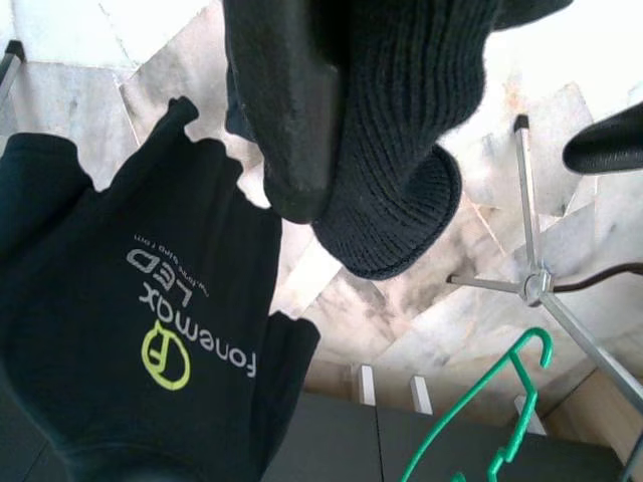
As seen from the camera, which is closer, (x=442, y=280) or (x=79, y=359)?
(x=79, y=359)

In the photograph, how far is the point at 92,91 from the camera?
88.4 cm

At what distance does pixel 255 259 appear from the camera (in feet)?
2.197

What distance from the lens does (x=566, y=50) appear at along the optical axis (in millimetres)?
835

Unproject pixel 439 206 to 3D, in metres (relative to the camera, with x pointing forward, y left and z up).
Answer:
(0.073, -0.021, 0.007)

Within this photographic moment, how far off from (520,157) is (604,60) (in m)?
0.247

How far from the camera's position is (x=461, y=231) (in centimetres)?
105.5

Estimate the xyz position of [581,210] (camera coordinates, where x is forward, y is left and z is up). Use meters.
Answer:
(1.022, -0.655, 0.084)

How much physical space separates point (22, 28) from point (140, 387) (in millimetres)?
844

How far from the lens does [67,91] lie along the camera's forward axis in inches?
34.84

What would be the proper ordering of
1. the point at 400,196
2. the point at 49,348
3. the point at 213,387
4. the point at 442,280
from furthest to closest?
the point at 442,280 > the point at 213,387 > the point at 49,348 > the point at 400,196

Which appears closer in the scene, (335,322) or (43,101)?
(43,101)

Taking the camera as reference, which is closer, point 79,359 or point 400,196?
point 400,196

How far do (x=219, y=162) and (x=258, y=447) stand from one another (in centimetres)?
45.6

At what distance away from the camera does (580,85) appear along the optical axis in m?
0.871

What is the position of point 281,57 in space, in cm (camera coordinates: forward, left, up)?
(7.2, 0.7, 3.3)

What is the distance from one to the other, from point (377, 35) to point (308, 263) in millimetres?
1062

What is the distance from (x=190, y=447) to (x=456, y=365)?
3.682 ft

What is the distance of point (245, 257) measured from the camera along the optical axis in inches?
25.57

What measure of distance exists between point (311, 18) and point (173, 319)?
43.9 cm

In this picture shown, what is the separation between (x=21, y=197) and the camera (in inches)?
15.13

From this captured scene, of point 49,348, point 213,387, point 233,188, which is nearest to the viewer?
point 49,348

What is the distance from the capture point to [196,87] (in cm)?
87.7
